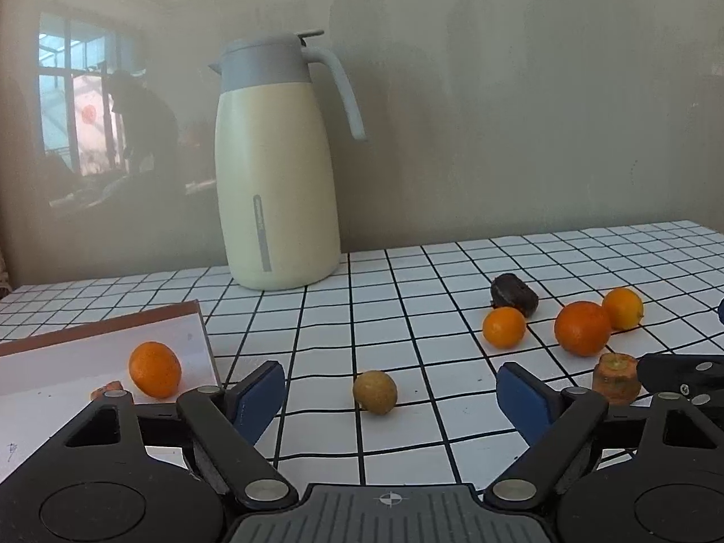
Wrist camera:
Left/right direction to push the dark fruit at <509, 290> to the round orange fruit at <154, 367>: left.
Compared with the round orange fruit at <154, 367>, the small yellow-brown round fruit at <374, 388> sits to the right in the photo.
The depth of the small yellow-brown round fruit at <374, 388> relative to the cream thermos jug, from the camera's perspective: closer.
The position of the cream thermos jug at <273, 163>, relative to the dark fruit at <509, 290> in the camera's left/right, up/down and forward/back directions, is 8.4 in left, 4.8 in up and 2.4 in forward.
